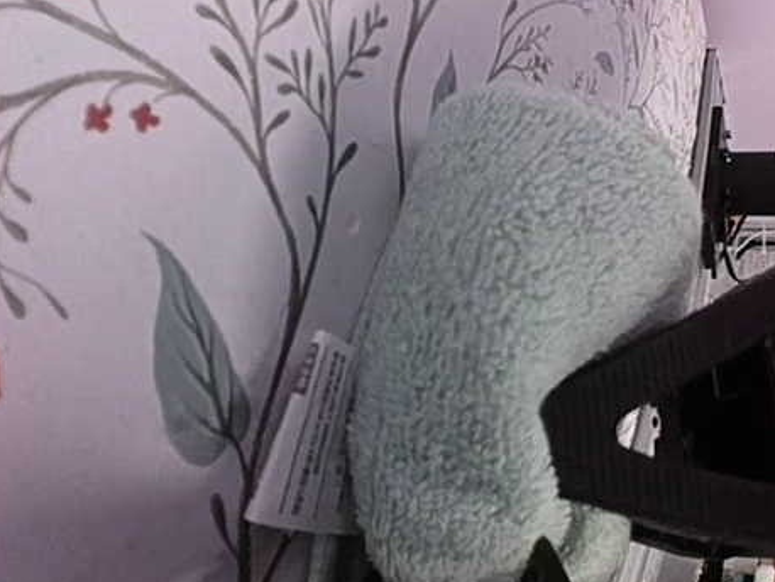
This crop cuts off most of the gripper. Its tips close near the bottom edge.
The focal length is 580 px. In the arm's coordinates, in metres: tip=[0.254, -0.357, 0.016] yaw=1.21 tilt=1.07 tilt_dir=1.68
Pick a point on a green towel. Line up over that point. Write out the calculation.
Green towel: at (544, 241)
Spot straight below the gripper: (377, 534)
Offset right in the image ~ 0.000 m
Offset up in the image ~ 0.057 m
Image right, in the arm's axes = (cos(yaw), sin(yaw)) = (cos(1.21), sin(1.21)) = (0.353, 0.936)
Image up, in the arm's axes = (-sin(yaw), cos(yaw)) = (-0.936, 0.353)
Move = offset right * image right + offset up * image up = 0.000 * (0.353, 0.936) + 0.057 * (-0.936, 0.353) = (-0.053, 0.020) m
Target = tip + move = (0.254, -0.357) + (-0.053, 0.020) = (0.201, -0.337) m
Distance to move = sqrt((-0.053)**2 + 0.020**2) = 0.057 m
Lined up before the move (within 0.02 m)? 0.057 >= 0.02, so no
